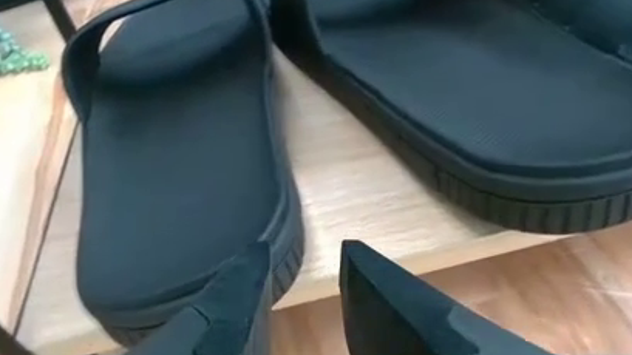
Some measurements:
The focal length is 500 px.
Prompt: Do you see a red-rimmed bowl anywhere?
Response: no

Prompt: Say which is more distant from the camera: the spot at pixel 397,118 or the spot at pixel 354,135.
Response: spot at pixel 354,135

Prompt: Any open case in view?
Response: no

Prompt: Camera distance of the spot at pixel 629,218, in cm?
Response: 15.8

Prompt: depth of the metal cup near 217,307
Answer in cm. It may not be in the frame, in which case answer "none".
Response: none

